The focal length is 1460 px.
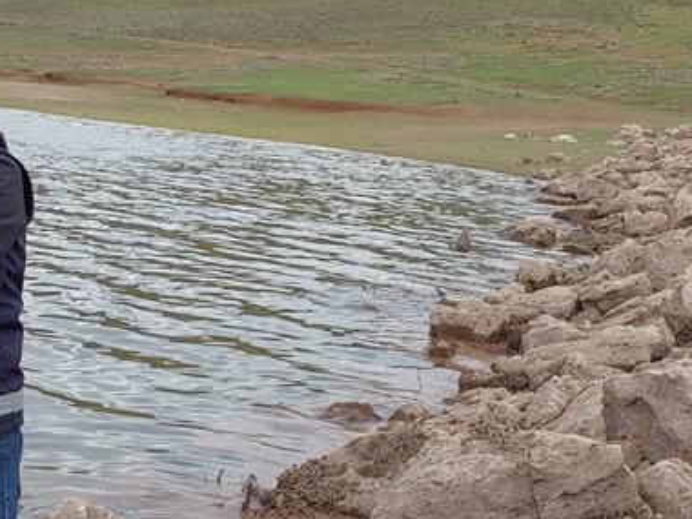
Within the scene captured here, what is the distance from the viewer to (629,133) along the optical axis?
3494 cm

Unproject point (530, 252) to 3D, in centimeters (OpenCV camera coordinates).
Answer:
(246, -9, 1952)

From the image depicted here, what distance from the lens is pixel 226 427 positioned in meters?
9.85

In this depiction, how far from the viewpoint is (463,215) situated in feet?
74.6

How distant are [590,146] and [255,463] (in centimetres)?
2678

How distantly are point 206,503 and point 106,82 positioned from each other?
39.0 meters

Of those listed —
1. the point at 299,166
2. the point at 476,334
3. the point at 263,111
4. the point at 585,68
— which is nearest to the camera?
the point at 476,334

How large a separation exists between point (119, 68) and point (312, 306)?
38.0 meters

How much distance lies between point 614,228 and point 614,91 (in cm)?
2559

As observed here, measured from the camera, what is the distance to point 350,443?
29.7ft

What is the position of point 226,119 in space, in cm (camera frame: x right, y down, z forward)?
(-311, -364, 3787)

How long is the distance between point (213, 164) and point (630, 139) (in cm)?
1130

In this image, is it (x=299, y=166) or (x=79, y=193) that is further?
(x=299, y=166)

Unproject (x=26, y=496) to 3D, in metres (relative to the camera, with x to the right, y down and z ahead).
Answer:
(-1.80, 1.33, 8.13)

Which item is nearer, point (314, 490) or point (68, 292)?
point (314, 490)

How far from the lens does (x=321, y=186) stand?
25201mm

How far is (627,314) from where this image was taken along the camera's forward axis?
1205 centimetres

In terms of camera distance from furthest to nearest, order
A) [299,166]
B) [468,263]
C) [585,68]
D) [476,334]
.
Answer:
[585,68] → [299,166] → [468,263] → [476,334]

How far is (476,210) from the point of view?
77.2 ft

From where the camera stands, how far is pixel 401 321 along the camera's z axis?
1401 cm

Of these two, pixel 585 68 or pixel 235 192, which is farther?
pixel 585 68

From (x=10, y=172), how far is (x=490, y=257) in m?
15.1

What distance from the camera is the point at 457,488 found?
685 centimetres
